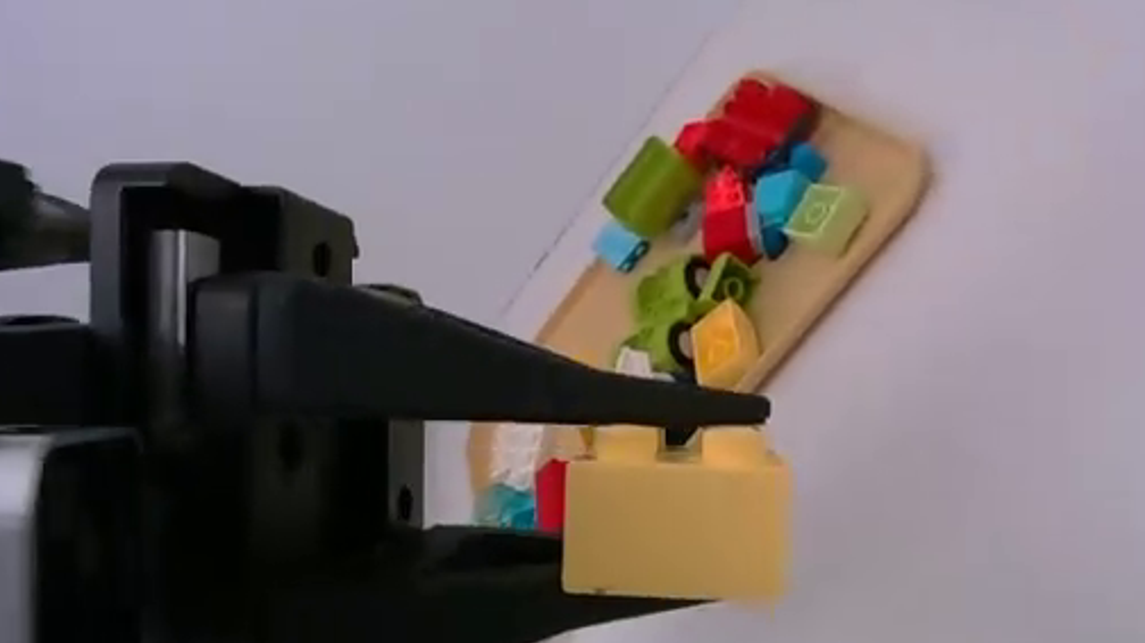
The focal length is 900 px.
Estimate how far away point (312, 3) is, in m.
0.67
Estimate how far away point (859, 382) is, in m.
0.44
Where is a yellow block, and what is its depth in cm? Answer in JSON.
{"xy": [664, 525], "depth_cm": 13.2}
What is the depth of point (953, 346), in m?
0.40
